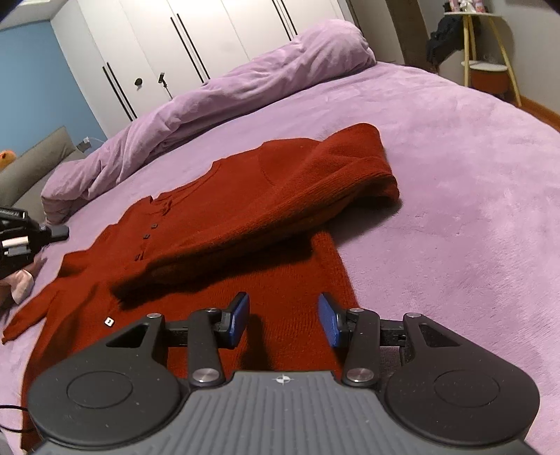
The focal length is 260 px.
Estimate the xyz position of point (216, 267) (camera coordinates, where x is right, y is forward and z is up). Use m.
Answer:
(-0.048, 0.185, -0.022)

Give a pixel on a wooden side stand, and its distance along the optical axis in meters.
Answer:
(467, 52), 1.078 meters

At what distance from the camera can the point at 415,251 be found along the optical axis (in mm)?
152

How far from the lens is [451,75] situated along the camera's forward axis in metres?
1.436

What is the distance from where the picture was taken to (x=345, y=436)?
0.037m

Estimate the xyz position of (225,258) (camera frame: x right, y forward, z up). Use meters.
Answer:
(-0.040, 0.181, -0.015)

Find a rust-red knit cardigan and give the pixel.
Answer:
[217, 224]

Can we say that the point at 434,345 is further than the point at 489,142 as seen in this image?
No

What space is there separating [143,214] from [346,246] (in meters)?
0.370

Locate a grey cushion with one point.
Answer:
(31, 164)

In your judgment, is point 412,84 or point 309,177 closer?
point 309,177

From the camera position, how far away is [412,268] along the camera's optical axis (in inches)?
5.66

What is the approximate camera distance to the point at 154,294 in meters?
0.198

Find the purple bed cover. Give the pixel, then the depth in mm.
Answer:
[454,196], 166 mm

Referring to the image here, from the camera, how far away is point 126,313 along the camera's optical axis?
0.651 feet

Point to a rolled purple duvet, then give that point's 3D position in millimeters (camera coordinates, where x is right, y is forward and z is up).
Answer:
(217, 91), at (-208, 713, 461)

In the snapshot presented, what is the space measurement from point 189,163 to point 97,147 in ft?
7.028

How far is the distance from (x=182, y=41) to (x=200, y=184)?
6.591 feet

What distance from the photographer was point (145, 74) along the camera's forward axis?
1.691 meters

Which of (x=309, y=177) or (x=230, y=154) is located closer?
(x=309, y=177)

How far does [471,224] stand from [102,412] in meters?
0.199

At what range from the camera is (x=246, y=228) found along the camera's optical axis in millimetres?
168
